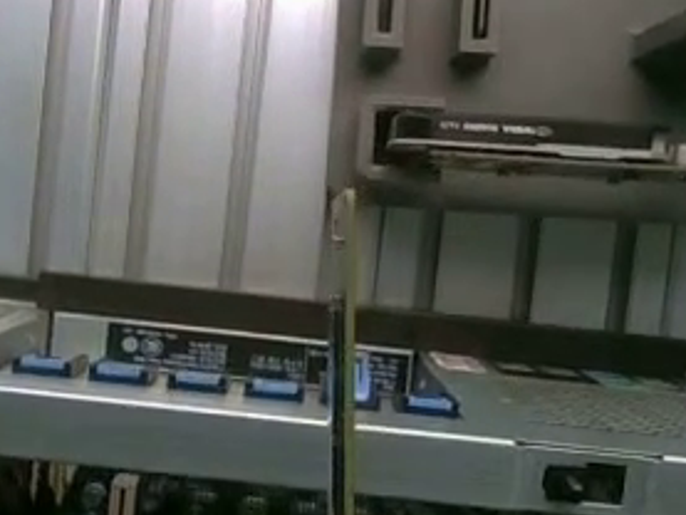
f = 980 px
The distance from the camera to the surface at (461,35) is 37.2 cm.
In camera coordinates, the surface at (43,399) has a depth of 22.8 cm.
Measured from the camera, the closer of the surface at (315,323) and the surface at (38,503) is the surface at (38,503).
Measured from the camera, the surface at (149,221) is 39.1 cm away.
